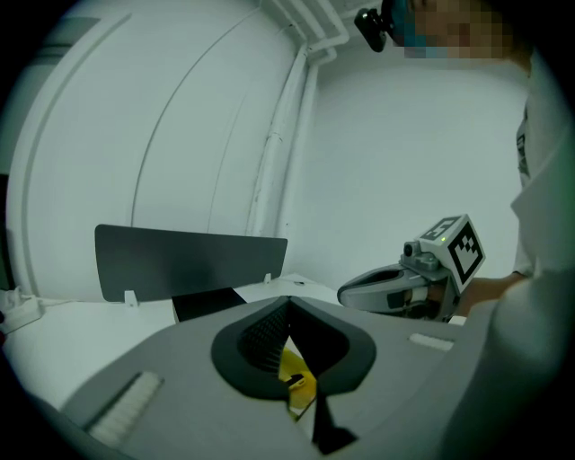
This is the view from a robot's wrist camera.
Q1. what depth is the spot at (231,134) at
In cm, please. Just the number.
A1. 54

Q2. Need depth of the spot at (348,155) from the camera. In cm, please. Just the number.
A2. 83

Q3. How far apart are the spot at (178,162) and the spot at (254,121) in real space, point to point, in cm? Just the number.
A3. 46

